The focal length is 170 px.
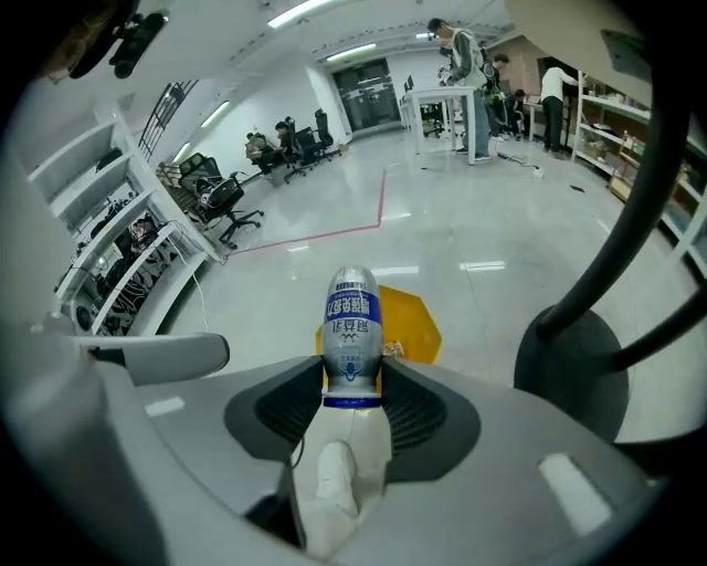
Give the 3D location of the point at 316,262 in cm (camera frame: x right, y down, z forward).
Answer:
(-21.4, -7.9, 94.4)

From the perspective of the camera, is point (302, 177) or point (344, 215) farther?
point (302, 177)

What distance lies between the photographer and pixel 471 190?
3.258ft

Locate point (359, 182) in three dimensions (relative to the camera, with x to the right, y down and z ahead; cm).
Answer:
(6.1, -99.2, 164.6)

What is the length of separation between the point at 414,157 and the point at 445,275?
1.973 meters

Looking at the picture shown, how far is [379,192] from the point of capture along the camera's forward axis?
1.331 metres

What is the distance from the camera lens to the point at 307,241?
1.135 meters

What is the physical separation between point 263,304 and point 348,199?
110.7 centimetres

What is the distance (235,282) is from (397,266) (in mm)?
1148

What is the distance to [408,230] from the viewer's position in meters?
0.890

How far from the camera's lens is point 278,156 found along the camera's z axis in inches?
99.63

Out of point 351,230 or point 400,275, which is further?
point 351,230

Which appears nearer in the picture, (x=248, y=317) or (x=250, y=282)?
(x=248, y=317)

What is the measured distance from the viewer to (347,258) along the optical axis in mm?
886

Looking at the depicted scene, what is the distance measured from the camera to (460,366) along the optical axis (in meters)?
0.416

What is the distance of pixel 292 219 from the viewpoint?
1.511 metres

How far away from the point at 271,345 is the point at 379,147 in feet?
12.350

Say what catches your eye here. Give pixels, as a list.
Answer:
- small bottle (351, 322)
